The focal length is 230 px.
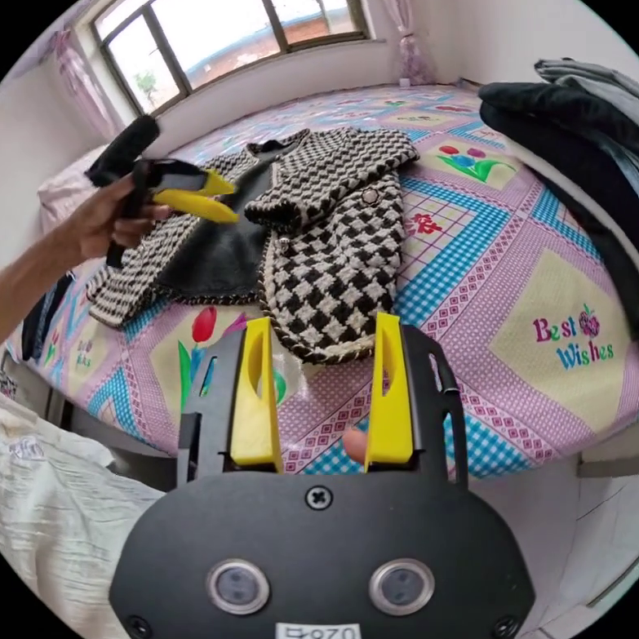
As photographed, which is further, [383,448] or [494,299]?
[494,299]

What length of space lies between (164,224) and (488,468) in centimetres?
61.5

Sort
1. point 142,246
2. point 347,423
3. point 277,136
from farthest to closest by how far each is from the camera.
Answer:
point 277,136
point 142,246
point 347,423

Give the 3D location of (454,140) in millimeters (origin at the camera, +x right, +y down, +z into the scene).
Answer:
(268, -363, 335)

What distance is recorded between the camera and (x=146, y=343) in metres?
0.254

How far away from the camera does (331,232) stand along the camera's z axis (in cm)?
22.8

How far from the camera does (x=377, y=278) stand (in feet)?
0.557

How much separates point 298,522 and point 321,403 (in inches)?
5.14

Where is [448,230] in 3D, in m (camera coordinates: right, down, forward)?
(0.138, -0.096, 0.215)

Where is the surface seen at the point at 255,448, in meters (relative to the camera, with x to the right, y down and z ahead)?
(-0.020, 0.039, 0.063)

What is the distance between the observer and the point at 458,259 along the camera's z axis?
0.637 feet

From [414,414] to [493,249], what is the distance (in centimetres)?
21.5

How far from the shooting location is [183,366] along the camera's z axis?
0.221 metres

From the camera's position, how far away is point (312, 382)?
17.9 centimetres

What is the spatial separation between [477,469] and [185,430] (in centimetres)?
17.5

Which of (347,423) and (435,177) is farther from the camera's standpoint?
(435,177)

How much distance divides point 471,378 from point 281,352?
0.156m

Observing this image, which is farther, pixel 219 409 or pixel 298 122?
pixel 298 122

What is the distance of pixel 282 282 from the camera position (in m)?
0.194

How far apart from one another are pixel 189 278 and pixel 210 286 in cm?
4.7

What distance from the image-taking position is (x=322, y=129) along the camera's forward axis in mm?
528

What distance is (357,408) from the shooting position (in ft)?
0.525

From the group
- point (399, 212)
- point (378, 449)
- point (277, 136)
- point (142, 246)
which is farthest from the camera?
point (277, 136)
